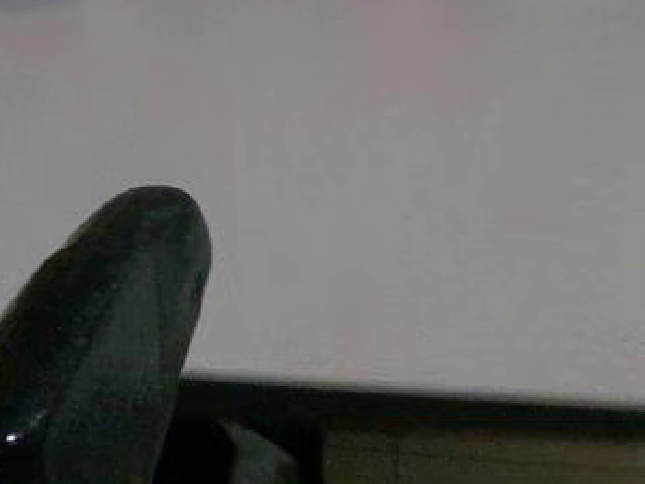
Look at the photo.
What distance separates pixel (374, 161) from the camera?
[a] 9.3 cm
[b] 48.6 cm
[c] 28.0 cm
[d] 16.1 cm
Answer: [c] 28.0 cm
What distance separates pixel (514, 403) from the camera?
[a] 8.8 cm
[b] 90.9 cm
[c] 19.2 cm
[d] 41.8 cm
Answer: [c] 19.2 cm
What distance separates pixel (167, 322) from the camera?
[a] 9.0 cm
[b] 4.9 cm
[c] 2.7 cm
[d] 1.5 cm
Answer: [a] 9.0 cm
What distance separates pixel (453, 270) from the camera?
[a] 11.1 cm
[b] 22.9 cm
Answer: [b] 22.9 cm
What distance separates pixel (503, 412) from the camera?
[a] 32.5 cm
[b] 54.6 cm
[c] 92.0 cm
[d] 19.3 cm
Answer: [d] 19.3 cm
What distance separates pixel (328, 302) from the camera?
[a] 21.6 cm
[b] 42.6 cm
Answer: [a] 21.6 cm
